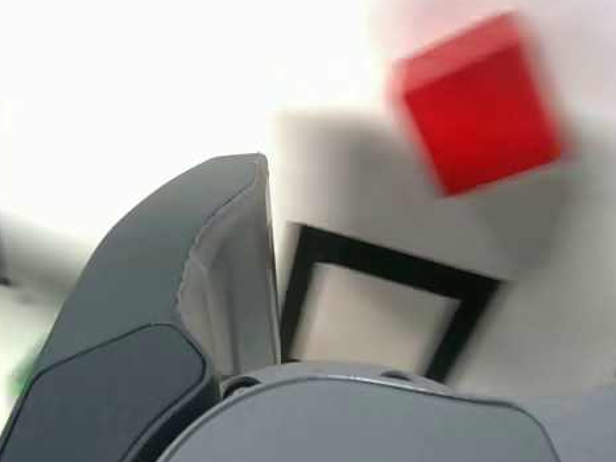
Input: Which of these two is further from the camera: the point at (483, 123), the point at (239, 99)?
a. the point at (483, 123)
b. the point at (239, 99)
Output: b
Input: How far into the scene is the point at (459, 19), counting from the camera?
a. 17.9 centimeters
b. 31.5 centimeters
Output: a
Input: Looking at this photo, what's the depth of the point at (462, 279)?
a. 49.4 centimeters
b. 11.6 centimeters
c. 23.9 centimeters
Output: c
